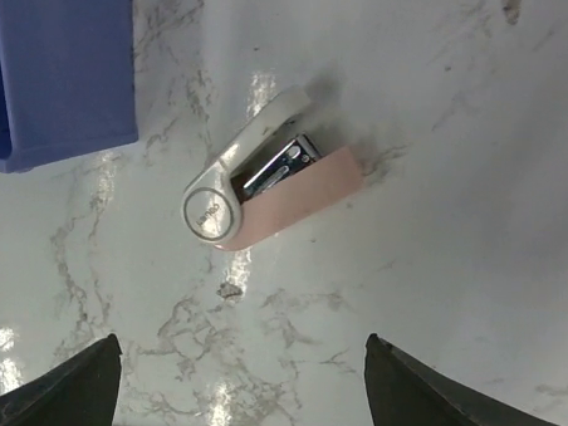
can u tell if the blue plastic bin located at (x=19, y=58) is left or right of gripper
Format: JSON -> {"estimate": "left"}
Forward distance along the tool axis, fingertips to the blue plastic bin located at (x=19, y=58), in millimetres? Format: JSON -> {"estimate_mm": 69}
